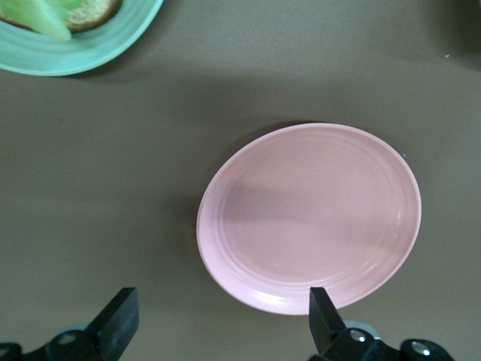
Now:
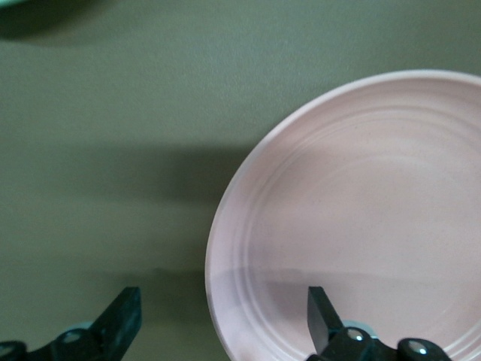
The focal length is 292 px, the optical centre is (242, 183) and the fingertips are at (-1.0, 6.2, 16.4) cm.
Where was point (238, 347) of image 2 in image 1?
[216, 270]
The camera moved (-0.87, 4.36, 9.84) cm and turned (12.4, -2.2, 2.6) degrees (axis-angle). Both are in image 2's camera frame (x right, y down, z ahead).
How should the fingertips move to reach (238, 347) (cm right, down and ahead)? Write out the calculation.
In image 1: (216, 270)
Lens distortion: too large to triangulate
Depth ~ 15.9 cm
Right of the camera = (x - centre x) * depth / focal length = (238 - 242) * 15.9 / 292 = -0.2 cm
Down from the camera = (y - centre y) * depth / focal length = (347 - 183) * 15.9 / 292 = 8.9 cm
Offset = (right, down, depth) - fingertips = (-0.2, 8.9, 15.9) - (-1.0, 6.2, 16.4) = (0.8, 2.7, -0.5) cm
Would the fingertips close on that exact spot? no
